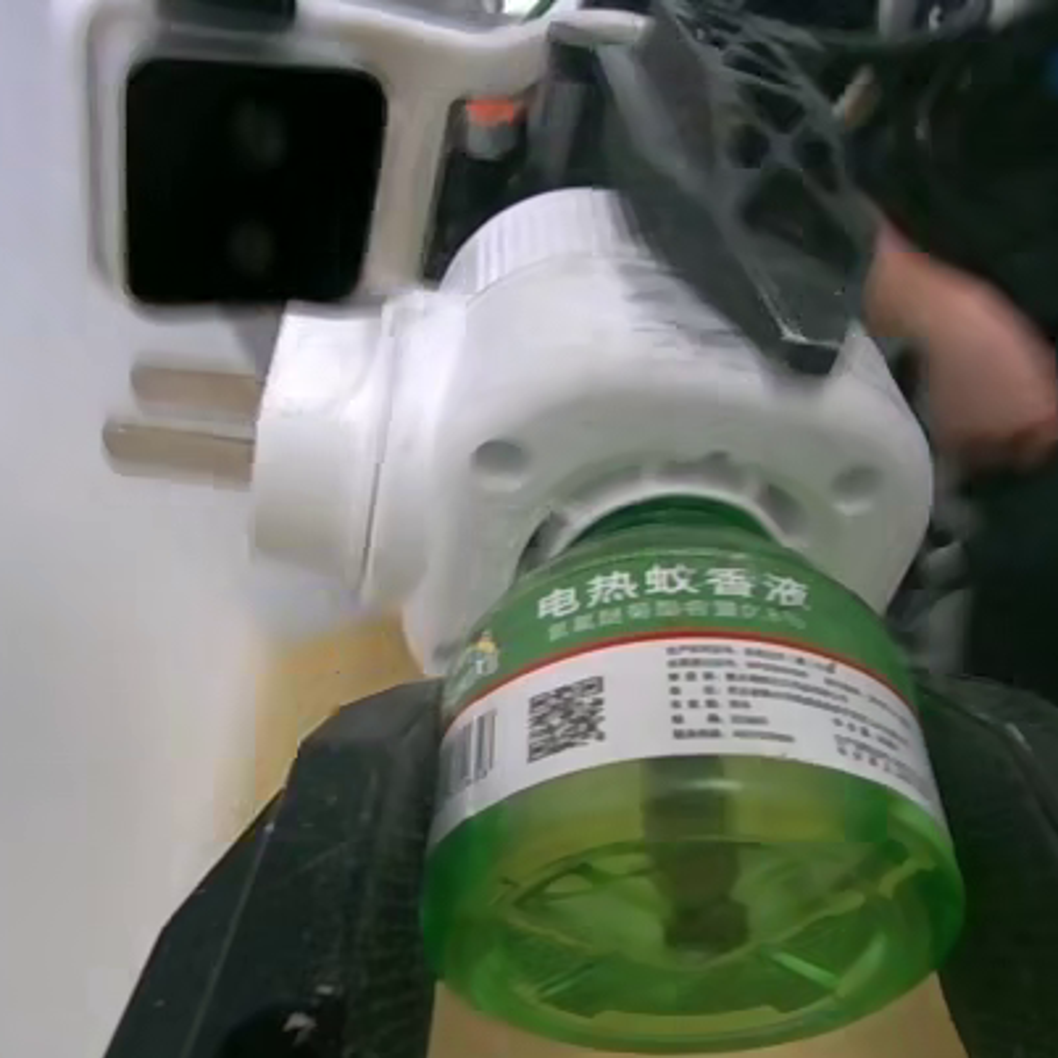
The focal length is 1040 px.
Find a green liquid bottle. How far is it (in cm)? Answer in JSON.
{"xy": [693, 856], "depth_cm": 6.9}
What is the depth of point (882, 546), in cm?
11.5
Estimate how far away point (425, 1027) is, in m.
0.078
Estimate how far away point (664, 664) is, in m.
0.073
